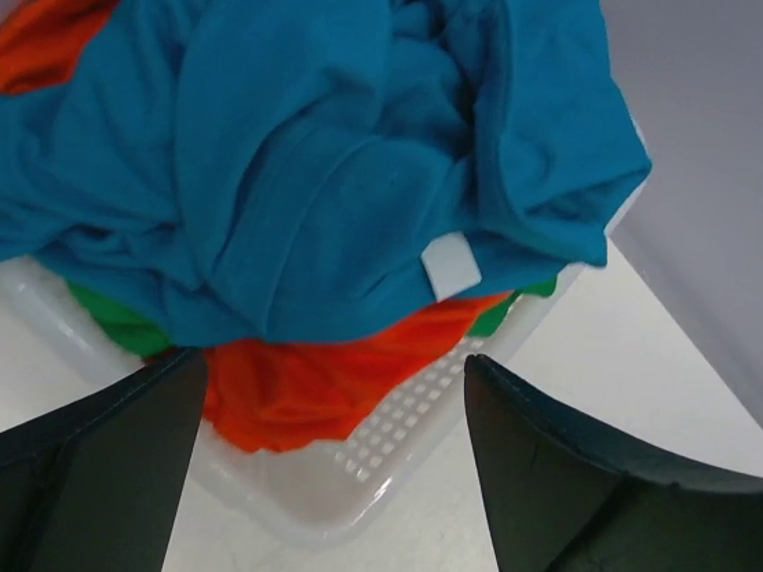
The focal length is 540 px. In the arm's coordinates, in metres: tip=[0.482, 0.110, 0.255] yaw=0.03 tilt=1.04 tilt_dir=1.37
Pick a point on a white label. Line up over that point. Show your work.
White label: pixel (451, 268)
Spot straight below the gripper: (266, 363)
Error right in the picture ≈ 0.065 m
Error up in the picture ≈ 0.039 m
Picture right, in the arm's axes = (cos(yaw), sin(yaw)) = (cos(0.03), sin(0.03)) = (1.000, 0.030)
Picture up, in the arm's axes = (-sin(yaw), cos(yaw)) = (-0.030, 1.000)
Move = error right · picture right + error up · picture up = 0.065 · (1.000, 0.030) + 0.039 · (-0.030, 1.000) = (0.064, 0.041) m
New position = tip + move = (0.482, 0.110) + (0.064, 0.041) = (0.546, 0.151) m
Length of the move = √(0.064² + 0.041²) = 0.076 m
Lined up before moving (within 0.02 m)? 0.076 ≥ 0.02, so no
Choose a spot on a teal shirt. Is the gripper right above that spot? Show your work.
Teal shirt: pixel (328, 172)
Spot straight below the gripper: (266, 363)
Error right in the picture ≈ 0.006 m
Error up in the picture ≈ 0.064 m
Picture right, in the arm's axes = (cos(yaw), sin(yaw)) = (cos(0.03), sin(0.03)) = (1.000, 0.030)
Picture up, in the arm's axes = (-sin(yaw), cos(yaw)) = (-0.030, 1.000)
Move = error right · picture right + error up · picture up = 0.006 · (1.000, 0.030) + 0.064 · (-0.030, 1.000) = (0.004, 0.064) m
New position = tip + move = (0.482, 0.110) + (0.004, 0.064) = (0.486, 0.174) m
Length of the move = √(0.004² + 0.064²) = 0.064 m
Lined up (within 0.02 m)? 0.064 ≥ 0.02, so no
